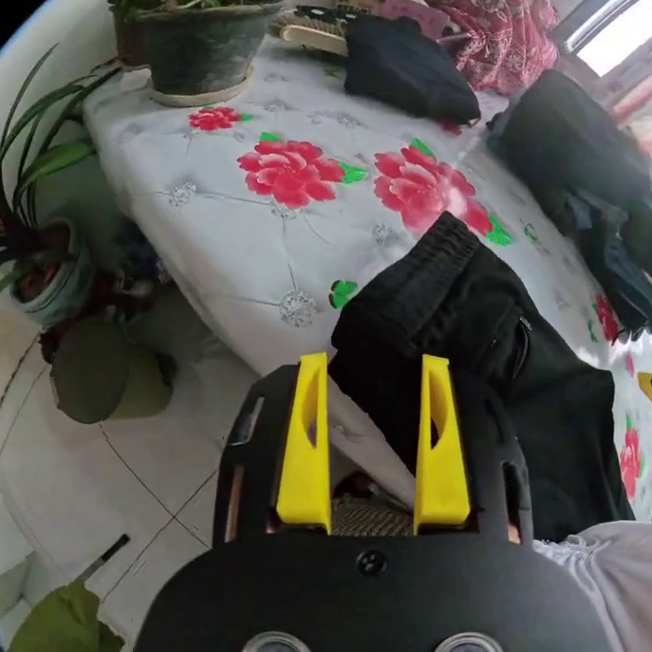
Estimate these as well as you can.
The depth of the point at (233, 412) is 99 cm.
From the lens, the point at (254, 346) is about 26 cm away.
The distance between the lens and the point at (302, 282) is 26 cm.
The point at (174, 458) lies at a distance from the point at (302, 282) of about 101 cm.
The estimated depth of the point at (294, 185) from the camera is 30 cm.
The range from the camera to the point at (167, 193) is 26 cm.
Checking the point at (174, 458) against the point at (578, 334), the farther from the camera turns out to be the point at (174, 458).
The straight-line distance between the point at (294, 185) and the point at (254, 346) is 19 cm.
